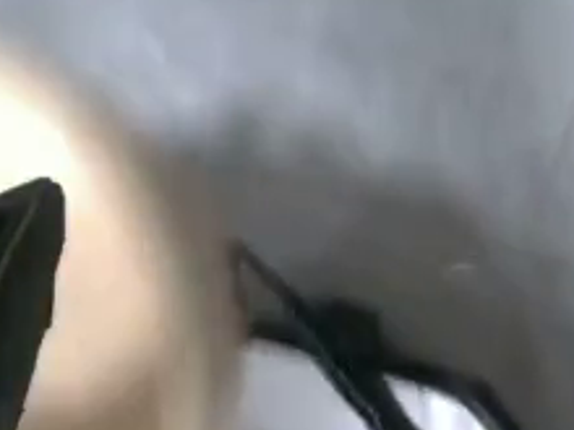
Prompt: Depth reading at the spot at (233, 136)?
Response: 31.5 in.

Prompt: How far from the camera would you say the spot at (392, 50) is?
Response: 29.6 in.

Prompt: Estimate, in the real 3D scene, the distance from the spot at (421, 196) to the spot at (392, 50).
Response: 5.2 in.

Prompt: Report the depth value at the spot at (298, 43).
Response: 30.6 in.

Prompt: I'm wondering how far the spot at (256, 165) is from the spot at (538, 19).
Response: 11.1 in.

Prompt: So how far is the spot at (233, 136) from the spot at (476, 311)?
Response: 10.8 in.

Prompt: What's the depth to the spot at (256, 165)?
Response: 31.3 in.

